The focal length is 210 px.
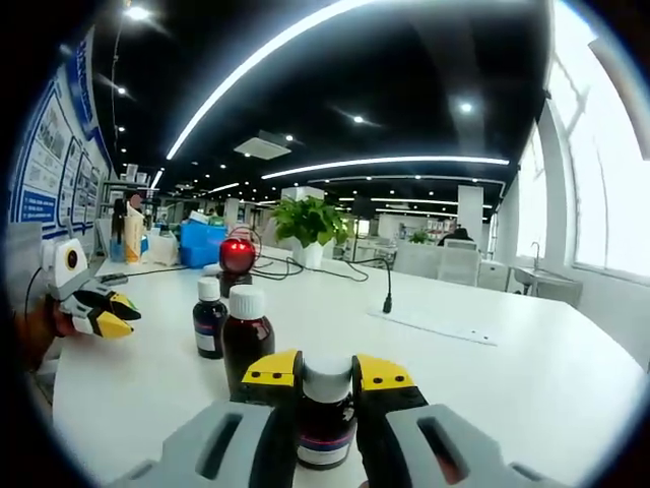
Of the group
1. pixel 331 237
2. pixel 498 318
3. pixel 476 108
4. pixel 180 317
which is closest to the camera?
pixel 180 317

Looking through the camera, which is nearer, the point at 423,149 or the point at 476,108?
the point at 476,108

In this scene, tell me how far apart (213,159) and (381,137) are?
159.25 inches

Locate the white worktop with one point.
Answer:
[529, 375]

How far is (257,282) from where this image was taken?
0.618 metres

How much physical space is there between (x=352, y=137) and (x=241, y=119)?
206.0 centimetres

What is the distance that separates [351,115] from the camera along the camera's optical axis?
2842 millimetres

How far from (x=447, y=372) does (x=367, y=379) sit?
233 mm

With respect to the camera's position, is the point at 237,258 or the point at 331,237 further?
the point at 331,237

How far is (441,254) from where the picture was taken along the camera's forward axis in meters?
1.038

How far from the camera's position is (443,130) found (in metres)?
2.711

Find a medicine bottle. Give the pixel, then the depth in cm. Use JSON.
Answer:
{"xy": [325, 416], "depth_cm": 9.3}

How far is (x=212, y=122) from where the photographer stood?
2980 millimetres

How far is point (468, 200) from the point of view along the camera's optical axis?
14.147ft

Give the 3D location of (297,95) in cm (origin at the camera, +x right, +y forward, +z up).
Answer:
(-53.9, 243.1, 222.2)

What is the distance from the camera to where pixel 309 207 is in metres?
0.865

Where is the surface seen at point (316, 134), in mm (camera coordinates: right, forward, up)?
(-339, 3510, 2131)

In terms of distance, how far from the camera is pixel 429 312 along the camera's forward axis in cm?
47.5

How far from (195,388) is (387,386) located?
206mm

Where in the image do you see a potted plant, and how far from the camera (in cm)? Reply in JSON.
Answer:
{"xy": [309, 225], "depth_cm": 86.7}

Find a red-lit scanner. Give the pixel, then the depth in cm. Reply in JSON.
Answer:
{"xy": [237, 256], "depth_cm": 43.1}
